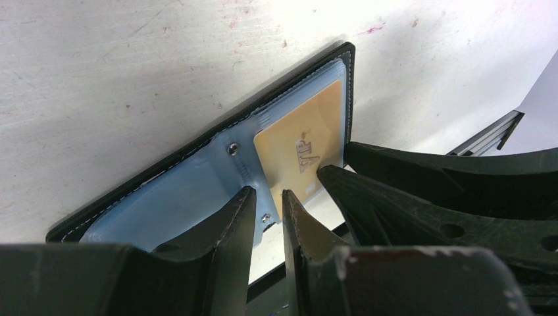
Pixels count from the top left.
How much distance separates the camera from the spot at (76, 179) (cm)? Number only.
10.3
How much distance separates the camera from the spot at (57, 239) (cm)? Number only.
10.9
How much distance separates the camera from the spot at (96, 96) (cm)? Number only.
9.2
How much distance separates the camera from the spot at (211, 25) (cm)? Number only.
10.2
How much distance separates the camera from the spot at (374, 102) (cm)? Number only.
20.3
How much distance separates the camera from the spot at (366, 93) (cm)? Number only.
19.0
